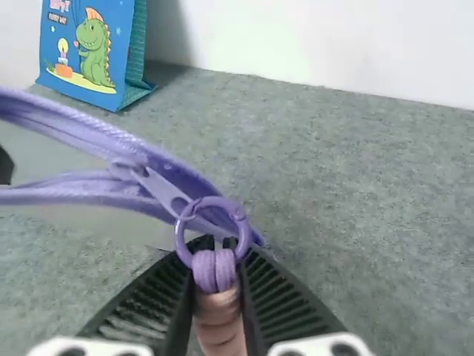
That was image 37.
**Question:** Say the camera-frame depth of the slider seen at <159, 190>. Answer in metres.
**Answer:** 0.129 m or so.

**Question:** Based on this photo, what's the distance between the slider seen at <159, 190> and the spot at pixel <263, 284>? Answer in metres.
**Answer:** roughly 0.055 m

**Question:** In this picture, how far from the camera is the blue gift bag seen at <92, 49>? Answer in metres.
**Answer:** 0.473 m, roughly.

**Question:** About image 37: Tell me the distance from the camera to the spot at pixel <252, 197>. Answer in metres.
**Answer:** 0.335 m from the camera.

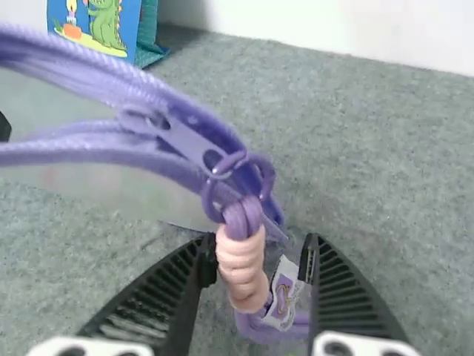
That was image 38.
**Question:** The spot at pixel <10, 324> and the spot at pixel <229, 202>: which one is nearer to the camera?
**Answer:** Going with the spot at pixel <229, 202>.

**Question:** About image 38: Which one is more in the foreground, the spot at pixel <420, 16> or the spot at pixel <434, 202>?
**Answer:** The spot at pixel <434, 202>, it seems.

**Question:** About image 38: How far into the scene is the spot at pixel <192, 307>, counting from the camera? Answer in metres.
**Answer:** 0.105 m from the camera.

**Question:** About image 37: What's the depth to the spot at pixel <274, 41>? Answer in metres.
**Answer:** Looks like 0.446 m.

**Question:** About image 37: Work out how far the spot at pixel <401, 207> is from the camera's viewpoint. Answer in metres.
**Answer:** Its depth is about 0.304 m.

